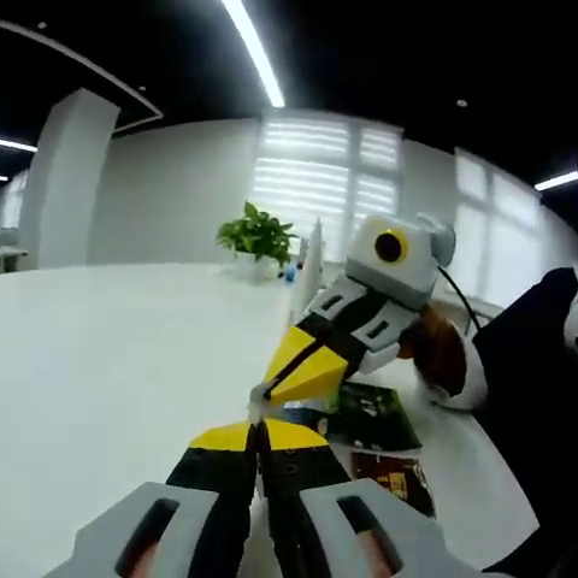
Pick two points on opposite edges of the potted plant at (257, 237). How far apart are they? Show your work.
Real size ≈ 31.4 cm
Edge pixels: (238, 218), (283, 265)
Apparent size = √((283 - 238)² + (265 - 218)²) = 65 px
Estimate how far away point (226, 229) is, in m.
1.202
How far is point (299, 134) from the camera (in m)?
2.262
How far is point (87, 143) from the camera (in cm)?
182.5
